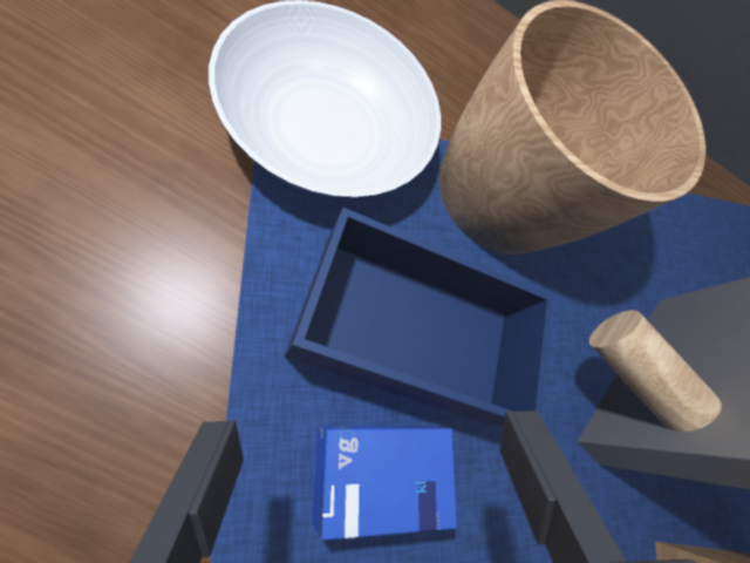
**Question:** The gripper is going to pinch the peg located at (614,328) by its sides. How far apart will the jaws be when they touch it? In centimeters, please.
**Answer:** 3.3 cm

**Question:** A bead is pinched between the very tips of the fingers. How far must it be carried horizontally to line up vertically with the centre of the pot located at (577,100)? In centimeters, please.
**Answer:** 23.9 cm

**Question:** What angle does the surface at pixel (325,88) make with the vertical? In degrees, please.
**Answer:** 88°

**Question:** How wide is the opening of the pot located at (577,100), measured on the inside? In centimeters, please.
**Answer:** 13.3 cm

